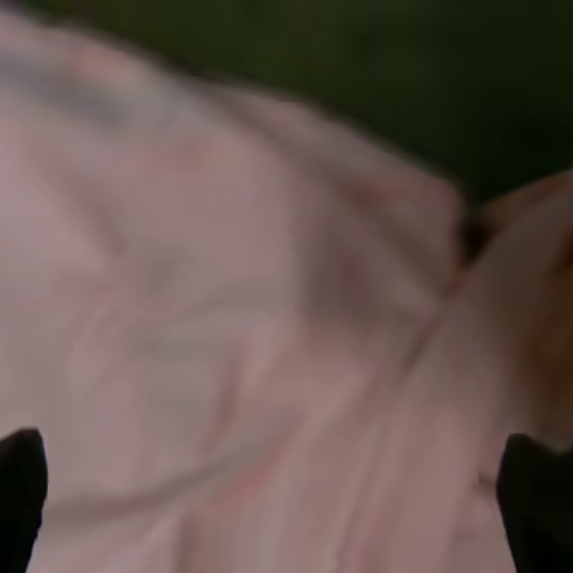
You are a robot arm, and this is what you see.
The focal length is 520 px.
Measured along the approach axis, the fingertips are short of the pink cloth at (102,253) by 18 centimetres.
The lateral offset of the pink cloth at (102,253) from the gripper fingertips is 9 centimetres to the left.
